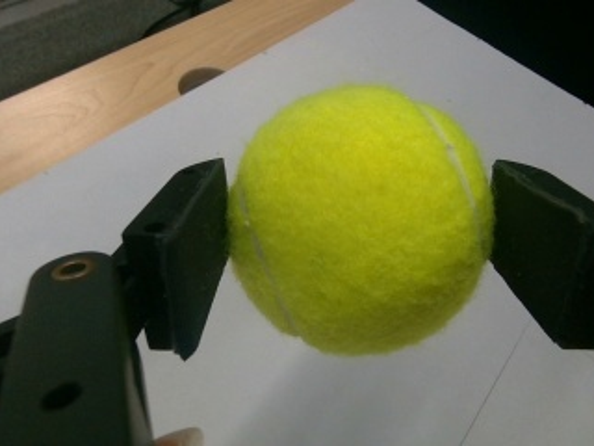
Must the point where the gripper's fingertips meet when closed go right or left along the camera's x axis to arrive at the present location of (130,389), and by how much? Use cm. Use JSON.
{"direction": "left", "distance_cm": 3.6}

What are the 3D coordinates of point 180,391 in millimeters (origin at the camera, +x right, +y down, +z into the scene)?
(-60, 87, 214)

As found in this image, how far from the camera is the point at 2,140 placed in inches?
12.43

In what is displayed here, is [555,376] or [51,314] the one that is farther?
[555,376]

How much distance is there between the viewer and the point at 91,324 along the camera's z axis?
0.062 meters

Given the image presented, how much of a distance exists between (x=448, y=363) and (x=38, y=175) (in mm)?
286

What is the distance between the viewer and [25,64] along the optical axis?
1288 mm

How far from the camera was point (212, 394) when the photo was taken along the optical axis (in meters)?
0.214

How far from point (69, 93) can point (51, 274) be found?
329 millimetres

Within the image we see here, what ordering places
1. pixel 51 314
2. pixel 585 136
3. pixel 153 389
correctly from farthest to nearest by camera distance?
1. pixel 585 136
2. pixel 153 389
3. pixel 51 314

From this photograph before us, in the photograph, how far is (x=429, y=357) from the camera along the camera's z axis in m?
0.234

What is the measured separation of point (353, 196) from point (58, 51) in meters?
1.569

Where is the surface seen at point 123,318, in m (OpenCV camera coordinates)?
(-0.027, 0.015, 0.066)

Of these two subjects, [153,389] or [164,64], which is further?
[164,64]

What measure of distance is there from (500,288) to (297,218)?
23.9cm

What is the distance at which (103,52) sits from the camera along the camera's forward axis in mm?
1347

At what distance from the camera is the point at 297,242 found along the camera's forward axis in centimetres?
7.3

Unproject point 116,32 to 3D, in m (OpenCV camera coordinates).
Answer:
(-0.606, -0.642, 1.407)

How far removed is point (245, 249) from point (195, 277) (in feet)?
0.040

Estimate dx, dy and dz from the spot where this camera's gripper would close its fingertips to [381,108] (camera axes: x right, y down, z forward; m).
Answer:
(0.002, -0.017, -0.033)

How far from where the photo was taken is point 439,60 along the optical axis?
0.385 meters

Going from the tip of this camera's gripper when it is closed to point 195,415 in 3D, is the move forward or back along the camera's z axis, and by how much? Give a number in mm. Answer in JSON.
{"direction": "forward", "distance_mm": 102}

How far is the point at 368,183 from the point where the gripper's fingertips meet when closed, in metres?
0.039

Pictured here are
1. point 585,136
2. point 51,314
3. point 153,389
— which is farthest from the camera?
point 585,136

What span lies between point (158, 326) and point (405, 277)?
49 mm

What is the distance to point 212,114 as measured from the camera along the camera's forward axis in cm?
32.1

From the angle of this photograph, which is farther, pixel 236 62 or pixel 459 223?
pixel 236 62
